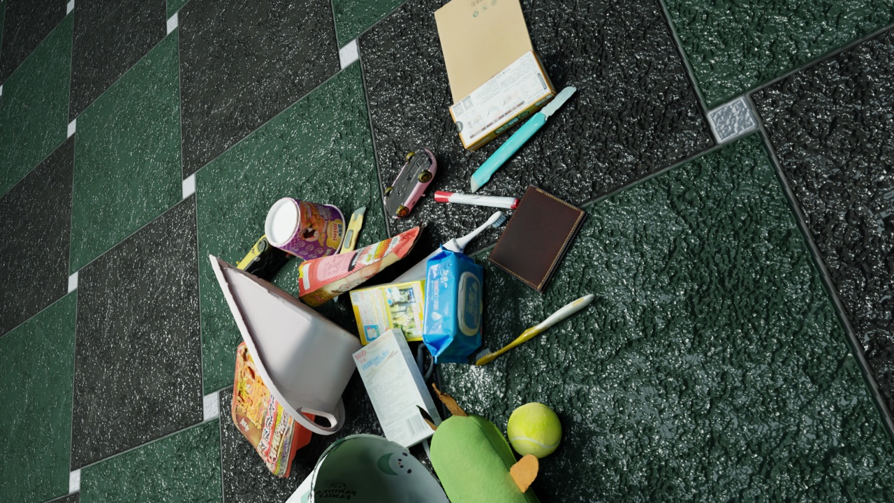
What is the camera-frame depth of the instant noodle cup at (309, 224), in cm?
108.2
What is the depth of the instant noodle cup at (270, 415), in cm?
102.2
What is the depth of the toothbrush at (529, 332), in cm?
83.6
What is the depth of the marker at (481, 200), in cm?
93.2
